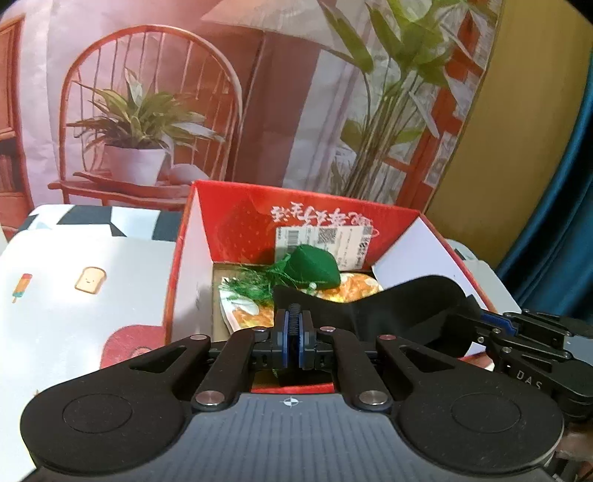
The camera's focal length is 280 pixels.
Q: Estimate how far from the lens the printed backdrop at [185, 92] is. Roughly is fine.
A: 426 mm or so.
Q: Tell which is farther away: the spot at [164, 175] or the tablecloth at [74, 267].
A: Looks like the spot at [164, 175].
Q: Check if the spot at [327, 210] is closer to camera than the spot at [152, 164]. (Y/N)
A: Y
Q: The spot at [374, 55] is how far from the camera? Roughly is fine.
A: Approximately 422 mm.
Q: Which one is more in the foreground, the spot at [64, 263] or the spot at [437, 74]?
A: Looks like the spot at [64, 263].
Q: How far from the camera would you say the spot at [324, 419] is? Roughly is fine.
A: The spot at [324, 419] sits about 53 mm away.
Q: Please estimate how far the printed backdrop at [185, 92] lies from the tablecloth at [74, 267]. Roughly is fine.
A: They're about 354 mm apart.
